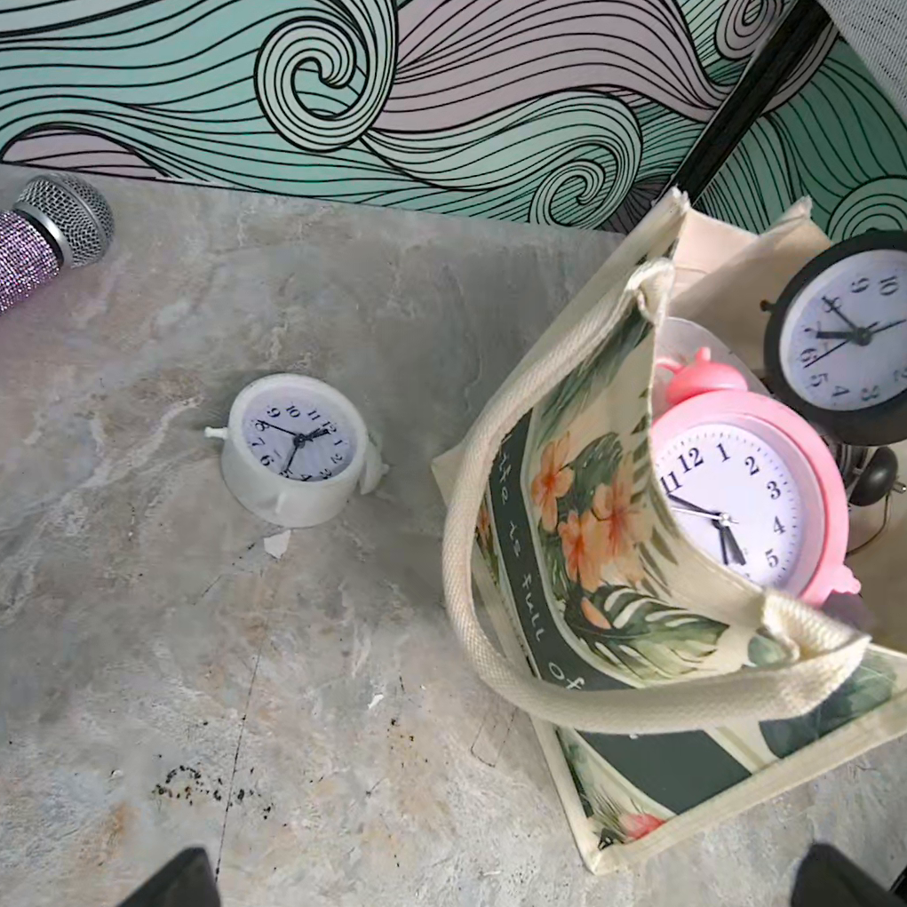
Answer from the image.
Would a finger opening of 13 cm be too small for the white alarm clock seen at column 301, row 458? nope
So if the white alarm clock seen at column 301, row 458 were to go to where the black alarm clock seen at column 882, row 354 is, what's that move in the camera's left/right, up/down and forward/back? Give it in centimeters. right by 30.5, up by 3.4, back by 10.7
